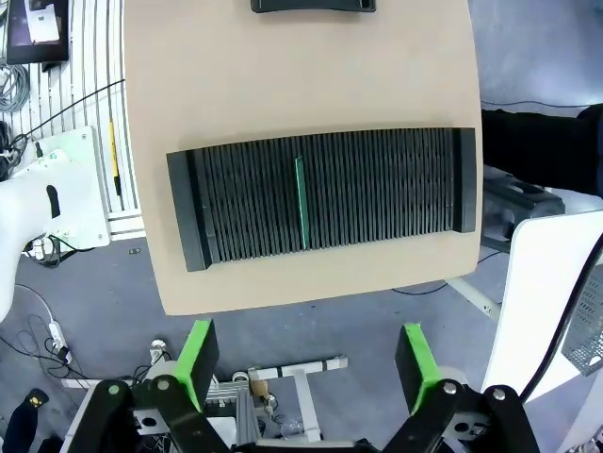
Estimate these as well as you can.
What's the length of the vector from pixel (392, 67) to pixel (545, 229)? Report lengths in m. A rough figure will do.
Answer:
0.50
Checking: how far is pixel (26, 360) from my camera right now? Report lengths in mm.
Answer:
1493
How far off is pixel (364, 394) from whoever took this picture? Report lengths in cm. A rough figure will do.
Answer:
186
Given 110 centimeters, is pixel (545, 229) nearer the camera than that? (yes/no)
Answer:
Yes.
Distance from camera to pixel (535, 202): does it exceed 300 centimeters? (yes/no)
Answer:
No.
